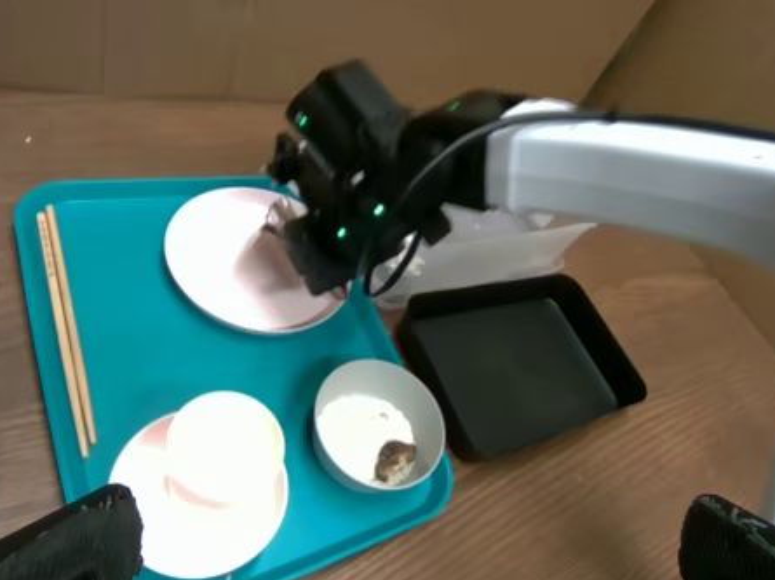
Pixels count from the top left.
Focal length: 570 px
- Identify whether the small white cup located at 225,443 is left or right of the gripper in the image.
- Left, as far as I can tell.
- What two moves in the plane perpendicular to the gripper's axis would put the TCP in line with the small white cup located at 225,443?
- You'd move 0.127 m to the left and 0.173 m down.
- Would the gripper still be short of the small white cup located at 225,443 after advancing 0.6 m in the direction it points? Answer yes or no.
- No
